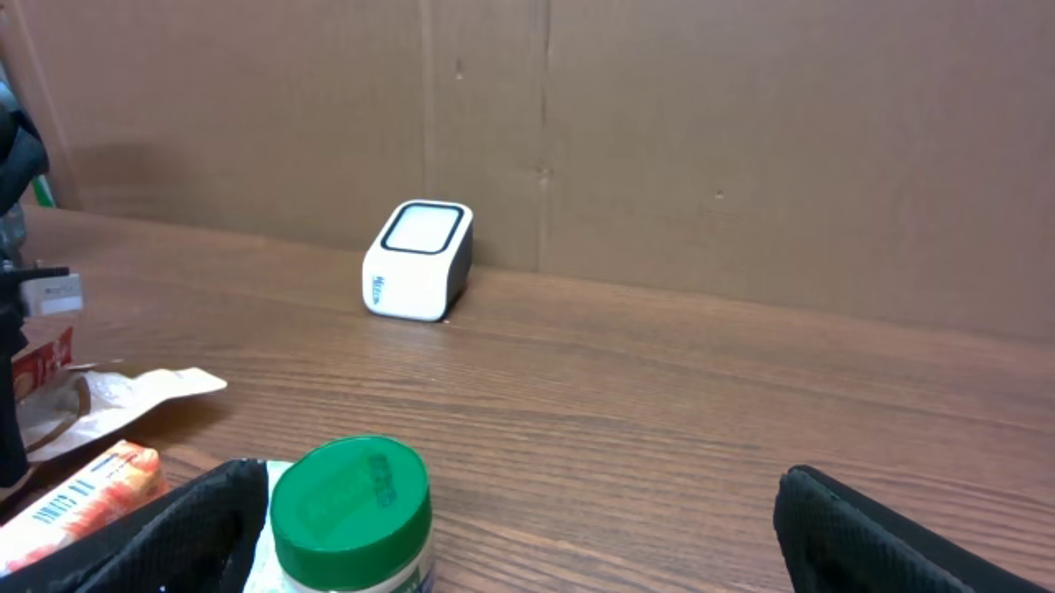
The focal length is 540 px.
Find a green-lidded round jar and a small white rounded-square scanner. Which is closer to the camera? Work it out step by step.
Green-lidded round jar: pixel (350, 499), depth ≈ 22.3 cm
Small white rounded-square scanner: pixel (419, 256), depth ≈ 52.4 cm
Comparison: 22.3 < 52.4
Answer: green-lidded round jar
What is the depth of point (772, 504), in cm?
33.1
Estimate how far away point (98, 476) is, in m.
0.27
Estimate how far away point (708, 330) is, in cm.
53.4
